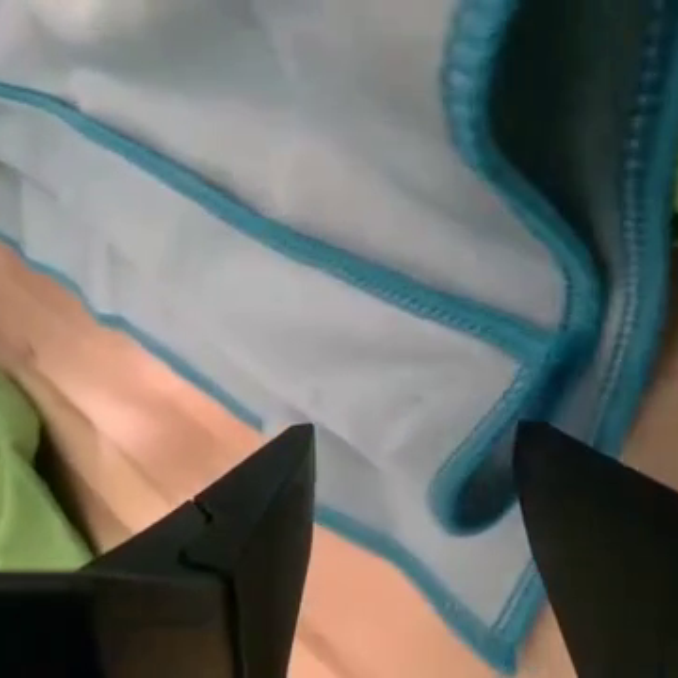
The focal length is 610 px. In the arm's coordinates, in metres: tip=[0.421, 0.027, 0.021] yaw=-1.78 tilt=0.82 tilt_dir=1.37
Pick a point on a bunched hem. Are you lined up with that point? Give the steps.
Bunched hem: at (550, 385)
Going straight down, the gripper lands at: (486, 412)
Gap right in the image ≈ 0.013 m
Gap up in the image ≈ 0.011 m
Image right, in the arm's axes = (cos(yaw), sin(yaw)) = (cos(-1.78), sin(-1.78)) = (-0.208, -0.978)
Image up, in the arm's axes = (-sin(yaw), cos(yaw)) = (0.978, -0.208)
Move = gap right * image right + gap up * image up = 0.013 * (-0.208, -0.978) + 0.011 * (0.978, -0.208) = (0.008, -0.015) m
Goal = tip + move = (0.421, 0.027) + (0.008, -0.015) = (0.429, 0.012) m
Distance to move = sqrt(0.008^2 + (-0.015)^2) = 0.017 m
Lined up (within 0.02 m)? 0.017 < 0.02, so yes
